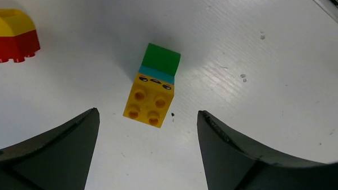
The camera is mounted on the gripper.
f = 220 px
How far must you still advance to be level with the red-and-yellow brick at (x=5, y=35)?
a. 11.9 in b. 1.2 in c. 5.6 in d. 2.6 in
d
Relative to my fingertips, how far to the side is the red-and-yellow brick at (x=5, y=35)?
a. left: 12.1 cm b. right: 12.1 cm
a
